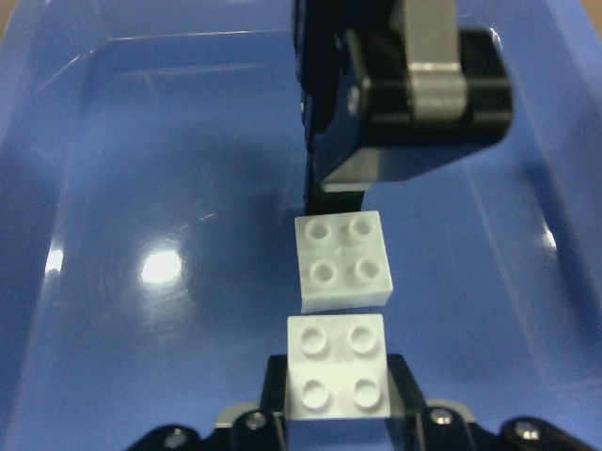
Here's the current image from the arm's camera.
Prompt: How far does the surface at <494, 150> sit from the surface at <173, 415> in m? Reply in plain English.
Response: The Euclidean distance from the surface at <173, 415> to the surface at <494, 150> measures 0.172 meters.

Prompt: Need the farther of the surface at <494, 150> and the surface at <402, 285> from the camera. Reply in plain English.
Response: Comparing the surface at <494, 150> with the surface at <402, 285>, the object at greater depth is the surface at <494, 150>.

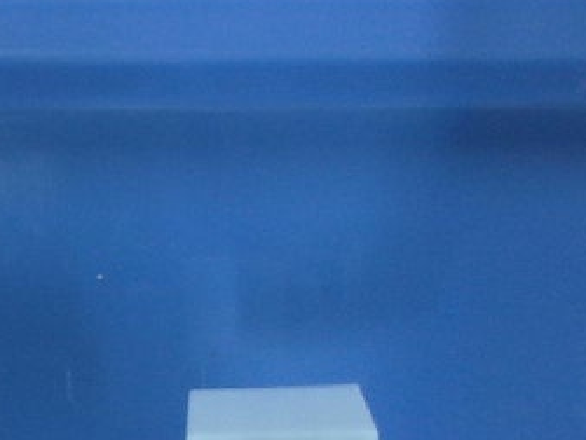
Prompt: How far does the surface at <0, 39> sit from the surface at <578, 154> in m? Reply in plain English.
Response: The Euclidean distance from the surface at <578, 154> to the surface at <0, 39> measures 0.129 meters.

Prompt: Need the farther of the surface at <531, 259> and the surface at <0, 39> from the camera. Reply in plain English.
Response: Comparing the surface at <531, 259> with the surface at <0, 39>, the object at greater depth is the surface at <531, 259>.

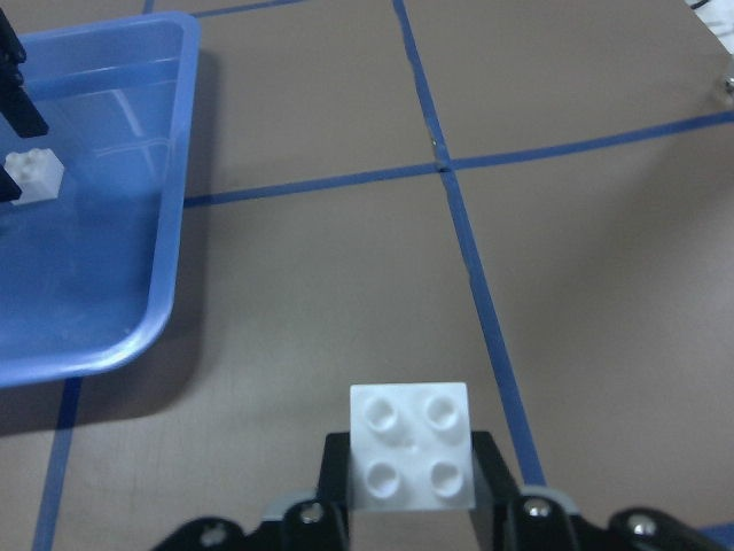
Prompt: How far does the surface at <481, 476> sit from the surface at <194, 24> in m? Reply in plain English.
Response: The Euclidean distance from the surface at <194, 24> to the surface at <481, 476> measures 0.435 meters.

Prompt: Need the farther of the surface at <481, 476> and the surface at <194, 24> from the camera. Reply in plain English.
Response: Comparing the surface at <481, 476> with the surface at <194, 24>, the object at greater depth is the surface at <194, 24>.

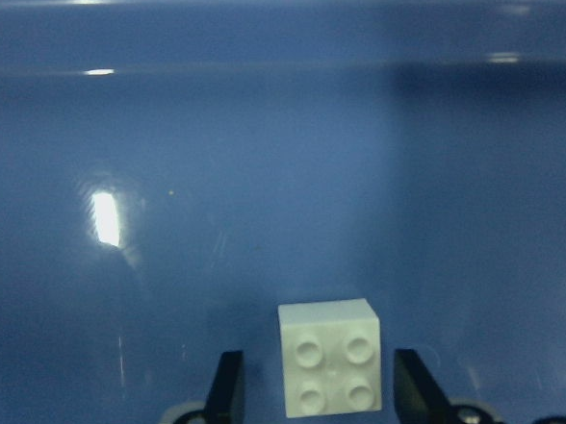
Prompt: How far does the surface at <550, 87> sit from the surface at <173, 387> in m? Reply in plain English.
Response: The Euclidean distance from the surface at <173, 387> to the surface at <550, 87> measures 0.172 meters.

